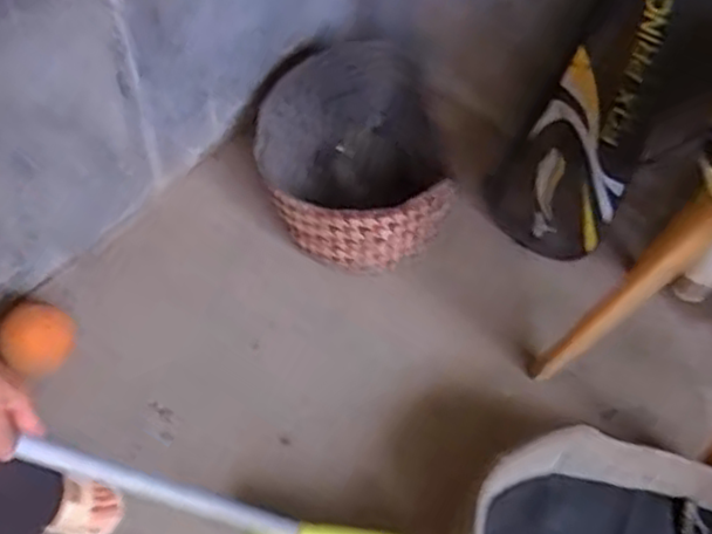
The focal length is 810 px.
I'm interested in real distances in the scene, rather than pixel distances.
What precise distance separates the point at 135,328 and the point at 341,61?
66.9 centimetres

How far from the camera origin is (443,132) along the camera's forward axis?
5.304 feet

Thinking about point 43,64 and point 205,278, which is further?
point 205,278

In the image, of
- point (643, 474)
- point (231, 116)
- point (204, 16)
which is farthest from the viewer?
point (231, 116)

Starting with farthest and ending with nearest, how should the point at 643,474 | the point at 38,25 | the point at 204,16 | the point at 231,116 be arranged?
the point at 231,116 > the point at 204,16 > the point at 643,474 > the point at 38,25

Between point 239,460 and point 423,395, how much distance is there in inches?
12.84

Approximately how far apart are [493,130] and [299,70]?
0.398 metres

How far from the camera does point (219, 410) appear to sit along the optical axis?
1.335 m

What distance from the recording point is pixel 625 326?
4.776 feet

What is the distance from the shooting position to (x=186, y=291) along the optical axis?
1.455 metres

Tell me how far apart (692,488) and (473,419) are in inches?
13.59

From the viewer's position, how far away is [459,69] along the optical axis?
156.2cm

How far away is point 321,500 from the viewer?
1271 mm

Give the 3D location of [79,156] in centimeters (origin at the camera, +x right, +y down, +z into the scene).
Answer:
(-45.2, -18.0, 131.5)

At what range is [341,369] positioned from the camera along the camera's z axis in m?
1.379

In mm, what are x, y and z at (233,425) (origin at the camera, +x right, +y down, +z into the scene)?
(-203, 263, 1321)

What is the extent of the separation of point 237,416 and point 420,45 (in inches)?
31.39

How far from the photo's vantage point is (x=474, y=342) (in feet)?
4.755

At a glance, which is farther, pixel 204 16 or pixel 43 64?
pixel 204 16

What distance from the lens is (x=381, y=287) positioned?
57.94 inches

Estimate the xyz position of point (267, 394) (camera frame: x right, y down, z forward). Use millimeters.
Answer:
(-150, 216, 1357)

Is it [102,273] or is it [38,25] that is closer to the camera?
[38,25]

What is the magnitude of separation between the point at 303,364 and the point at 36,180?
526mm
